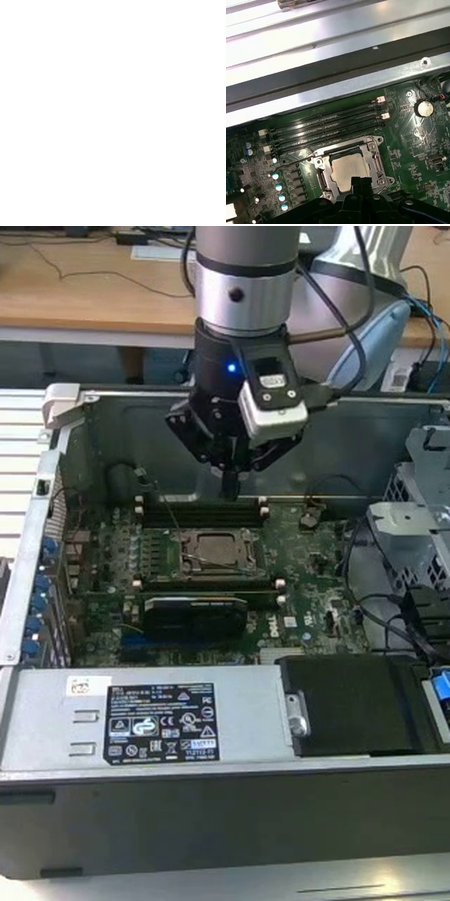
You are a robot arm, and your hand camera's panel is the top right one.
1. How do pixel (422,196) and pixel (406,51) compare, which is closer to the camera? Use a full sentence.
Comparing pixel (422,196) with pixel (406,51), the nearer to the camera is pixel (406,51).
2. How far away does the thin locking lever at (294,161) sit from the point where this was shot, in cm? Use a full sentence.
The thin locking lever at (294,161) lies at roughly 24.0 centimeters from the camera.
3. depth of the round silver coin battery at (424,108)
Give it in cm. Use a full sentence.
The distance from the camera to the round silver coin battery at (424,108) is 22.8 centimeters.
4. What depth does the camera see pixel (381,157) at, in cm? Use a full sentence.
Pixel (381,157) lies at roughly 23.7 centimeters from the camera.
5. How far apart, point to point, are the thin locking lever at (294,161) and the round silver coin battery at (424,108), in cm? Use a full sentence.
The thin locking lever at (294,161) and the round silver coin battery at (424,108) are 17.9 centimeters apart.
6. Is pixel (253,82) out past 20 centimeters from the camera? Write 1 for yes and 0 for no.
0
